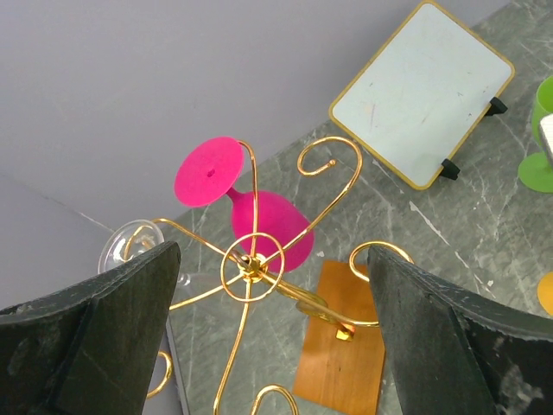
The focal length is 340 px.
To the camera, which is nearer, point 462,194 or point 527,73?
point 462,194

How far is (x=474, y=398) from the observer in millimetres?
72

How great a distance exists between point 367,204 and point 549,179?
0.893 feet

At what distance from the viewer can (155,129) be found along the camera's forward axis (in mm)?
608

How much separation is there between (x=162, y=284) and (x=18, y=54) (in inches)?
19.54

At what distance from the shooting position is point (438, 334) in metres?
0.085

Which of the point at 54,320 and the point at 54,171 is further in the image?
the point at 54,171

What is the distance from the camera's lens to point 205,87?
58.6cm

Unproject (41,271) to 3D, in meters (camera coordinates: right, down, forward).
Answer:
(-0.354, 0.093, 0.505)

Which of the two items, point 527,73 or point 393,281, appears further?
point 527,73

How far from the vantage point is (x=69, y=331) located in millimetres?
75

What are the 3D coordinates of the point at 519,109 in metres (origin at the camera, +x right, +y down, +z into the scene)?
(0.425, -0.175, 0.581)

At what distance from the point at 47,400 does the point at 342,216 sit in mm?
577

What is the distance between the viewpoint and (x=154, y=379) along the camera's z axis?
23.22 inches

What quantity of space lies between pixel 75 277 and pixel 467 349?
0.623m

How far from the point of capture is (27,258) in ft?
1.624

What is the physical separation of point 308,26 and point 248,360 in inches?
22.64

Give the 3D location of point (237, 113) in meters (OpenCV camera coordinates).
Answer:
(-0.074, -0.185, 0.650)

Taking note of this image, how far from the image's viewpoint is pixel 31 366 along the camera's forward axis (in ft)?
0.206

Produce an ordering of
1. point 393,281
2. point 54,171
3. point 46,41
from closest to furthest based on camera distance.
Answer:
point 393,281 < point 46,41 < point 54,171

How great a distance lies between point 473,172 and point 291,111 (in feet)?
1.164

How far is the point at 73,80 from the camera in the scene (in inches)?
19.50

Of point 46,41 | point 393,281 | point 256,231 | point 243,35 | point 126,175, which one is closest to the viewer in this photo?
point 393,281
